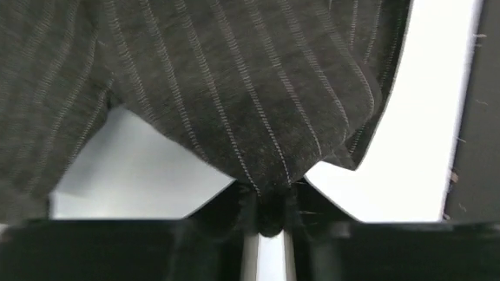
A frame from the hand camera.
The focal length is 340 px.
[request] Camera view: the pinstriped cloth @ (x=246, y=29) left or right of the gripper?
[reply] Left.
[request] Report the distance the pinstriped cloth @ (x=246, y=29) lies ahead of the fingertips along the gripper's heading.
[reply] 46mm.
